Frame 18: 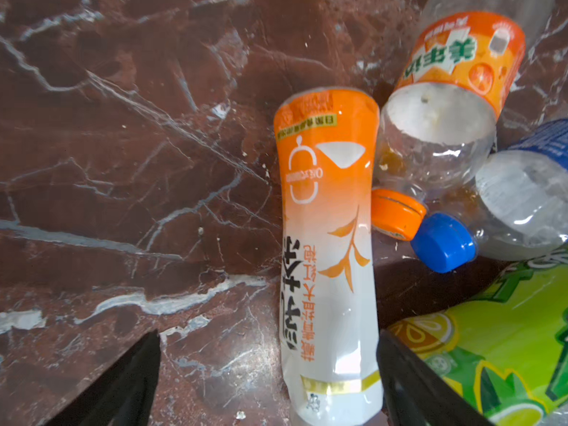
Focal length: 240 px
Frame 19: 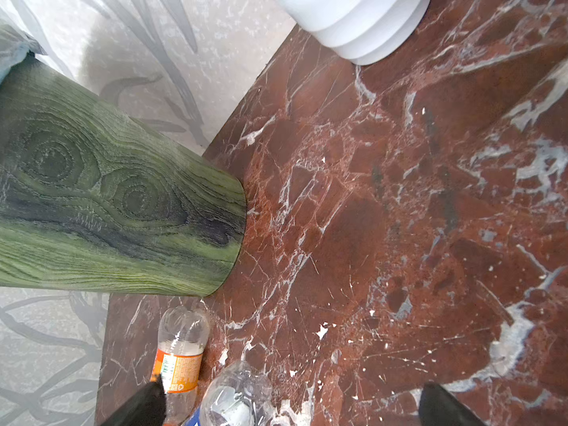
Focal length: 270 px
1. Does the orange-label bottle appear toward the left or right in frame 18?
right
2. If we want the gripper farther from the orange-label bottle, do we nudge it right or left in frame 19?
right
